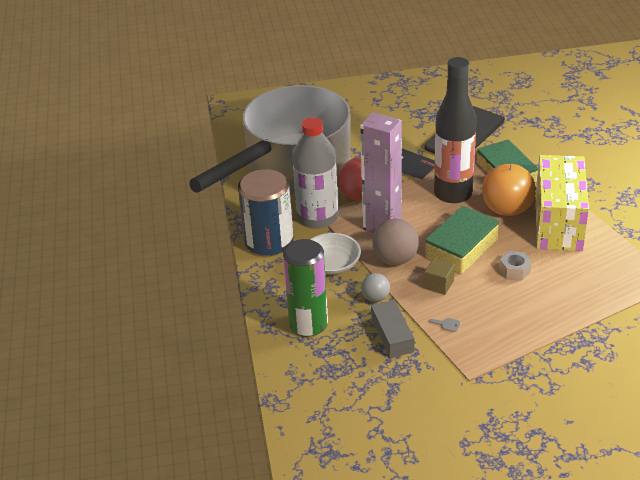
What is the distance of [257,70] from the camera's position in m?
3.793

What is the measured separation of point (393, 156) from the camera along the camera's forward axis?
156.0cm

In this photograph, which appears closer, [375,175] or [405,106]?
[375,175]

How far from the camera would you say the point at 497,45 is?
3.848m

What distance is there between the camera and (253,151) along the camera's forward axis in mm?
1665

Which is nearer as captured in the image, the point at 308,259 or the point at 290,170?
the point at 308,259

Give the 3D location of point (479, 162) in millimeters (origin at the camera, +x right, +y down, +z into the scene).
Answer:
(255, -124, 1770)

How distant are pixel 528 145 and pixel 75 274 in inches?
62.27

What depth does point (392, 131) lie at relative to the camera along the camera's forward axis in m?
1.530

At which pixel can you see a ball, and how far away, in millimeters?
(375, 287), 1517 millimeters

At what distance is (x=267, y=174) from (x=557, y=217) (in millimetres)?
419

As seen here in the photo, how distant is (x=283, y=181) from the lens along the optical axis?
1586mm

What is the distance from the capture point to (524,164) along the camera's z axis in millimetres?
1725

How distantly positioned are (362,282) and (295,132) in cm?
42.0

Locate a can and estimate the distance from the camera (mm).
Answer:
(306, 287), 1435 mm

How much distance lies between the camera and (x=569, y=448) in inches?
52.33

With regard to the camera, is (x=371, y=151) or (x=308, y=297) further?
(x=371, y=151)

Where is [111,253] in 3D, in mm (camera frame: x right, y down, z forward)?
(-579, 37, 3072)

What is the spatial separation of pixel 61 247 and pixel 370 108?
1.453 m
